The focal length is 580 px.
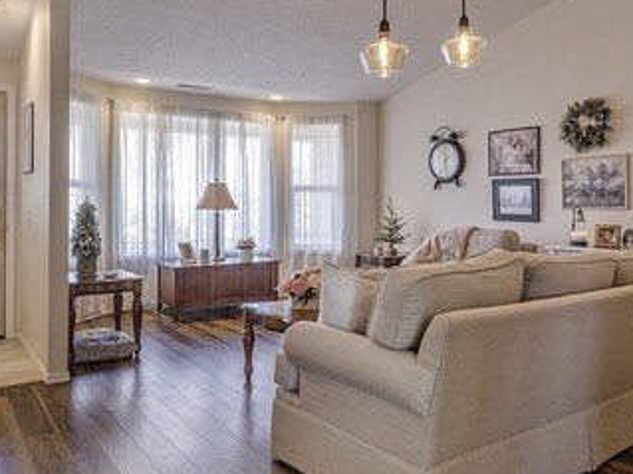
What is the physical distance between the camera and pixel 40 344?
3.83m

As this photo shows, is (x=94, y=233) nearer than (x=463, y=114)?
Yes

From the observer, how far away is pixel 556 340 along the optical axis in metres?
2.39

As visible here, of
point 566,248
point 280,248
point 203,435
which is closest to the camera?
point 203,435

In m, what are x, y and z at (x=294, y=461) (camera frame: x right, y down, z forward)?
(-0.11, 0.97, 2.59)

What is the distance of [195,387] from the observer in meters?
3.70

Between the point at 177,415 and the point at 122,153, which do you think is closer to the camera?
the point at 177,415

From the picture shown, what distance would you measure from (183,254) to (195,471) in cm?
339

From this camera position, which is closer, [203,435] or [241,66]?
[203,435]

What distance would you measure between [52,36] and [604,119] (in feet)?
13.8

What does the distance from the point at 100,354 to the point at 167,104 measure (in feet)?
10.0

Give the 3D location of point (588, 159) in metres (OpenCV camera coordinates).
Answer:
(2.26, -0.66, 4.98)

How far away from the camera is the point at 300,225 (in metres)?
7.11

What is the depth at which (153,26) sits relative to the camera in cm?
447

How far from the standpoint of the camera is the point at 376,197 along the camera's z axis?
7.22 metres

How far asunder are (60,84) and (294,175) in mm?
3811

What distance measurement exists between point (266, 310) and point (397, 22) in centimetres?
285

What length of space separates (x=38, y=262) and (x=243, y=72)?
277 cm

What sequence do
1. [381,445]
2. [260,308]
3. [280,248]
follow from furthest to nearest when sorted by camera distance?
[280,248] > [260,308] > [381,445]

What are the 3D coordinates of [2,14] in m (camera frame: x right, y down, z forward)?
(-2.33, -1.65, 4.02)

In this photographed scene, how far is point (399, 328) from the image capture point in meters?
2.14

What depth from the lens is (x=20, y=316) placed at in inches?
181

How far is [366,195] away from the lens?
7169 mm
